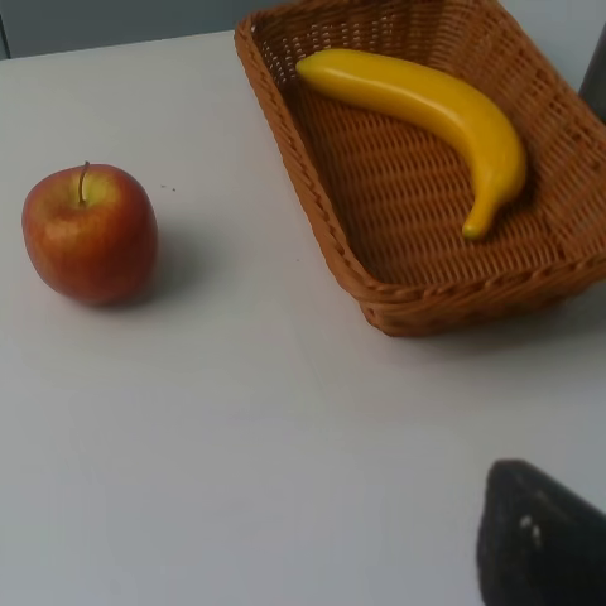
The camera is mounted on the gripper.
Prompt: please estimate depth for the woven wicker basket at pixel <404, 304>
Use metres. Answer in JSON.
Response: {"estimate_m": 0.380}

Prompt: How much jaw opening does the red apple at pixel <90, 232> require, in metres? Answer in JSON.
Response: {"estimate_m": 0.074}

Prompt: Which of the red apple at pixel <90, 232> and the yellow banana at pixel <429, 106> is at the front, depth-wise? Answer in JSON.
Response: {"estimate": "red apple"}

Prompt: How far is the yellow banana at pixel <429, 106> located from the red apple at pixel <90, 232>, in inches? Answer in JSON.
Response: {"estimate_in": 9.9}

